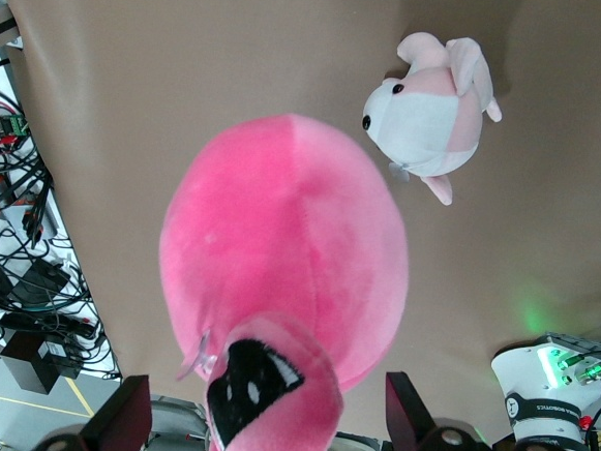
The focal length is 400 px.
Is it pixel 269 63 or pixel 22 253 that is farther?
pixel 22 253

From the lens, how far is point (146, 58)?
52.1cm

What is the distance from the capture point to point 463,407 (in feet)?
3.513

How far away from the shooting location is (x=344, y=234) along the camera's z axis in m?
0.211

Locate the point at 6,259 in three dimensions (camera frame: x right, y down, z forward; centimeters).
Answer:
(-64.2, 7.3, 85.6)

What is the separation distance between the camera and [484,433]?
117.2 cm

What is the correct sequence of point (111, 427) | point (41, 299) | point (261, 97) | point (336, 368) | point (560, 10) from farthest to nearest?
1. point (41, 299)
2. point (261, 97)
3. point (560, 10)
4. point (336, 368)
5. point (111, 427)

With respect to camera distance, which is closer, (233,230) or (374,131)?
(233,230)

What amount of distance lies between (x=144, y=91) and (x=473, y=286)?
63.8cm

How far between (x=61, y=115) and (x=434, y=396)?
1052 mm

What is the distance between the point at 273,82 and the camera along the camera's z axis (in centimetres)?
52.2

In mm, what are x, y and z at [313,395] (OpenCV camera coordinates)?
(5, 65, 151)

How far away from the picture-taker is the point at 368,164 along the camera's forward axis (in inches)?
9.52

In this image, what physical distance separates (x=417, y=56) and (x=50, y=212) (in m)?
0.703

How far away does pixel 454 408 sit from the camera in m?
1.083

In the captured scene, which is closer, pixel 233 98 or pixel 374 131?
pixel 374 131

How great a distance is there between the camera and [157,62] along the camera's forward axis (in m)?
0.523

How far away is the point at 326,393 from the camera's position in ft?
0.504

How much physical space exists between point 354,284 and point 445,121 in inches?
8.96

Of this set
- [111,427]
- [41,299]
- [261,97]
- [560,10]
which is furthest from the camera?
[41,299]

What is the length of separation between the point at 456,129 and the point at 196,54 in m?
0.336

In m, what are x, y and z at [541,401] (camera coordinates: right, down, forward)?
(0.460, 0.337, 0.755)

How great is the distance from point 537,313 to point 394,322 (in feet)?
2.237
